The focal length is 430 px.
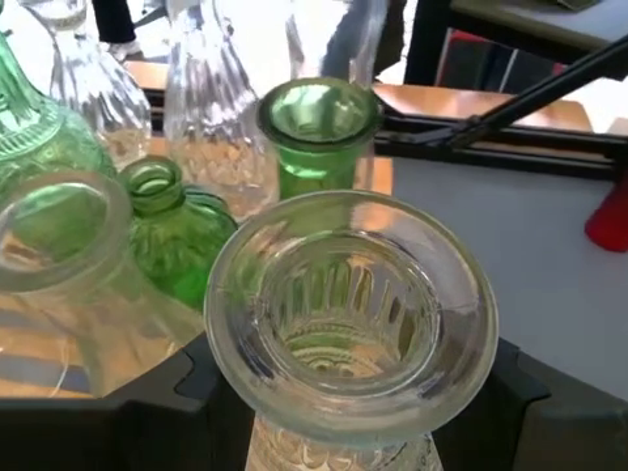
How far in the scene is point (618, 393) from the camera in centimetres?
37.4

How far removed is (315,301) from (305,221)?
0.02 meters

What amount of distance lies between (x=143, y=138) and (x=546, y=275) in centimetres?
41.0

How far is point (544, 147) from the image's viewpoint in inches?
22.46

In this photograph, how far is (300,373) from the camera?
0.07 m

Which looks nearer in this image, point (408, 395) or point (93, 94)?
point (408, 395)

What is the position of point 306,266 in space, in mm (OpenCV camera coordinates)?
(-2, 6, 82)

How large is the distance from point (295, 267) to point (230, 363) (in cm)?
2.2

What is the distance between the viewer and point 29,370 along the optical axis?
19.9 cm

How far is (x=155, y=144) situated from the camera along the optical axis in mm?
298

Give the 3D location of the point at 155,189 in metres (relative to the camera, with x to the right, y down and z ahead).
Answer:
(-0.066, -0.019, 0.173)

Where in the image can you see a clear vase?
[55,249]

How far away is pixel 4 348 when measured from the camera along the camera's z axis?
0.20m

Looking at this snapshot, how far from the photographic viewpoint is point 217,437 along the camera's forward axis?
0.06 m

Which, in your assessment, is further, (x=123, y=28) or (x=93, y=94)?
(x=123, y=28)

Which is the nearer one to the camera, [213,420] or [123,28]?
[213,420]

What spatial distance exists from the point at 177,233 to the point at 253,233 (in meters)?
0.11

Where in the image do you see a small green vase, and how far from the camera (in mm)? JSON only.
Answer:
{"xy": [166, 229], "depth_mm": 178}

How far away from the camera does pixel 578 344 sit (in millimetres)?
401
